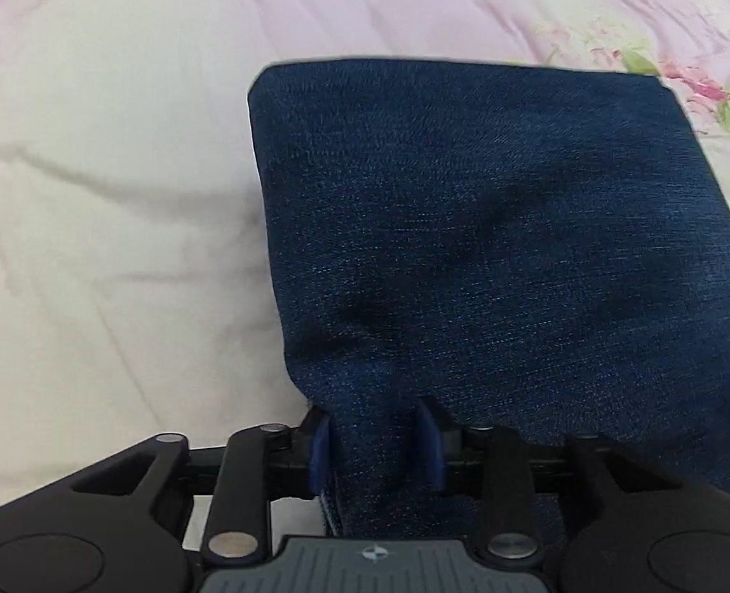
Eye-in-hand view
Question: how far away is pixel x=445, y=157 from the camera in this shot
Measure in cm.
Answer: 19.2 cm

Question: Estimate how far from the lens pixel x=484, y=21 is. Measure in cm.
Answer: 35.0 cm

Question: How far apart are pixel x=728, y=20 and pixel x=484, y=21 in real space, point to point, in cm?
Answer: 52.9 cm

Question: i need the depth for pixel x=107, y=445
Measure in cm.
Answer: 17.5 cm

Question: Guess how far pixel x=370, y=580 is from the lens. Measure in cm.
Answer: 5.4 cm

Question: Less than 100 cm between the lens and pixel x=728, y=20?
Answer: yes

